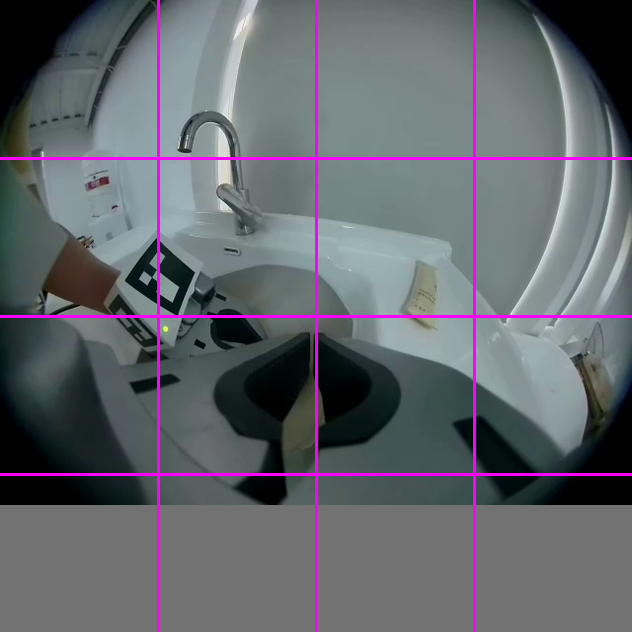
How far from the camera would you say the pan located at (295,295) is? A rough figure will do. around 28 centimeters
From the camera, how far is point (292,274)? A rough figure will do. around 28 centimeters
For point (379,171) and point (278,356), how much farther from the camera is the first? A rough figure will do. around 31 centimeters
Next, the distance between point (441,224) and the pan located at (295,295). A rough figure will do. around 50 centimeters
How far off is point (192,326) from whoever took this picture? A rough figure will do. around 12 centimeters
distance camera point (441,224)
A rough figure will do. around 40 centimeters
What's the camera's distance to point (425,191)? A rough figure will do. around 37 centimeters
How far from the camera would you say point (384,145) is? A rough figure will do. around 35 centimeters
